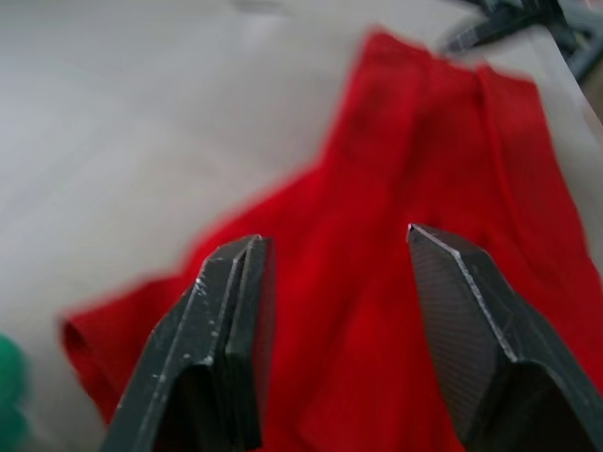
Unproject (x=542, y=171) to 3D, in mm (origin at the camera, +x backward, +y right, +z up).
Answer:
(-282, 184, 42)

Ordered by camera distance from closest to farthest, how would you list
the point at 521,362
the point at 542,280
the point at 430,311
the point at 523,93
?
1. the point at 521,362
2. the point at 430,311
3. the point at 542,280
4. the point at 523,93

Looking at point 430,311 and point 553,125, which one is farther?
point 553,125

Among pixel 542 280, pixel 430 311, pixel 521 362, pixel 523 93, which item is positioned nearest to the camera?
pixel 521 362

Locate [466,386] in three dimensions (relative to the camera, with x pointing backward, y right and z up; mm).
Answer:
(-65, 29, -28)

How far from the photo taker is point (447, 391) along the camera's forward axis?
0.076m

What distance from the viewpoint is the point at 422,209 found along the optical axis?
0.751 feet

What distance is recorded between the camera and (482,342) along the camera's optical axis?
5.9 cm

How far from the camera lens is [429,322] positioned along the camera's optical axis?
8.6 cm

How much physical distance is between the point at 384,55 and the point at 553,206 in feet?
0.674

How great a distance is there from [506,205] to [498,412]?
215 mm

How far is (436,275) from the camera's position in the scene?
7.9 centimetres

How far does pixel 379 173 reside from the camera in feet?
0.785

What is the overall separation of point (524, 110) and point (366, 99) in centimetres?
15.0

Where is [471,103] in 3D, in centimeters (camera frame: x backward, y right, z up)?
(-32.3, 14.8, 10.7)

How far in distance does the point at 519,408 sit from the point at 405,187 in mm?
191

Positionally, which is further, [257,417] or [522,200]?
[522,200]

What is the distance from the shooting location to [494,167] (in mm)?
271

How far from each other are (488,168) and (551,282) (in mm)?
98

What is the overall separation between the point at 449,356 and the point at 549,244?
0.199m

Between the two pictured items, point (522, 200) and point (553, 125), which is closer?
point (522, 200)

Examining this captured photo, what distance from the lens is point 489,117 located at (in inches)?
12.12

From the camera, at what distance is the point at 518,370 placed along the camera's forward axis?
2.18 inches
